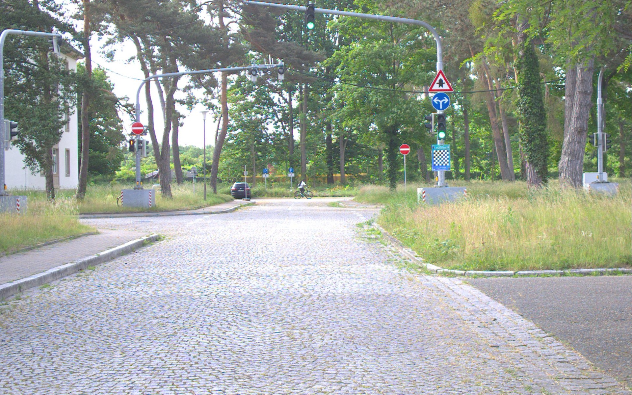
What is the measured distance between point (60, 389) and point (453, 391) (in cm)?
285

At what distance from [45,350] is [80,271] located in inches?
365

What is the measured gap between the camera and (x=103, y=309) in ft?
43.2

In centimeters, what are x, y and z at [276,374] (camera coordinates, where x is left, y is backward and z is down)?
(29, -863, 137)

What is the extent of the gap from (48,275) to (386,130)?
52.0 m

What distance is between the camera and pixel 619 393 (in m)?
8.31

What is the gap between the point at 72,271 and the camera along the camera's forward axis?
734 inches

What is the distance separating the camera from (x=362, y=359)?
30.7ft

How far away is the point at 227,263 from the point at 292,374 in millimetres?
11526

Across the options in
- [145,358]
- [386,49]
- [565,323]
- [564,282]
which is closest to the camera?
[145,358]

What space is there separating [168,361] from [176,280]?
7.62 m

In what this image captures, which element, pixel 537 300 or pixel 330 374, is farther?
pixel 537 300

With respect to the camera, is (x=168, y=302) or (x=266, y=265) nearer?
(x=168, y=302)

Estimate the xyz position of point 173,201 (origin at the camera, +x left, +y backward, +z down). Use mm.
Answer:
(7126, -57156, 418)

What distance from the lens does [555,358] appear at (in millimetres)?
9725

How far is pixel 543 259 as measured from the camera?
1778 centimetres

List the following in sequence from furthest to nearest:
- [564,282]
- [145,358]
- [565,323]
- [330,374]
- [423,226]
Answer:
[423,226] → [564,282] → [565,323] → [145,358] → [330,374]

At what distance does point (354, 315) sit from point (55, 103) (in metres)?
40.5

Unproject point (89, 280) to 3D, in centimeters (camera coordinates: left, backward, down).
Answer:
(352, -1765, 136)

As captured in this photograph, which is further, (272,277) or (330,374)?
(272,277)

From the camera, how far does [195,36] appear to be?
57485mm

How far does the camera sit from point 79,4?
53.6 meters

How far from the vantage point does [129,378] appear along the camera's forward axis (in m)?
8.50
